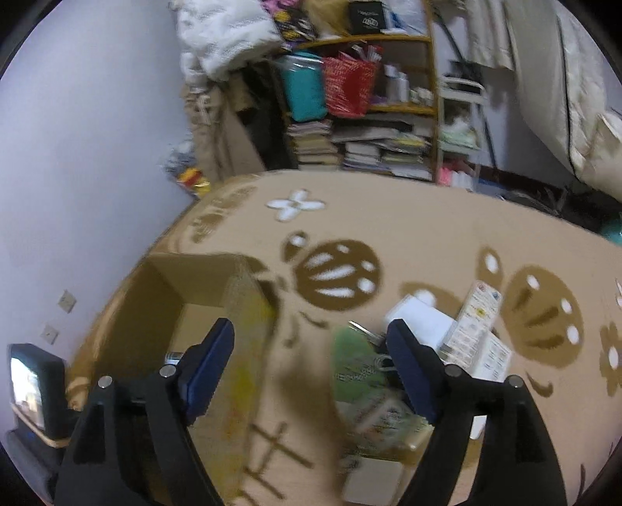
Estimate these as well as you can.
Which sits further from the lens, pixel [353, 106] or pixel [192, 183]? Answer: pixel [192, 183]
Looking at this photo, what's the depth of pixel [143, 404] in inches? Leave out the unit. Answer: 2.1
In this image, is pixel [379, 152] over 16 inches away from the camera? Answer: yes
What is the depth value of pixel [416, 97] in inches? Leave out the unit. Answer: 30.7
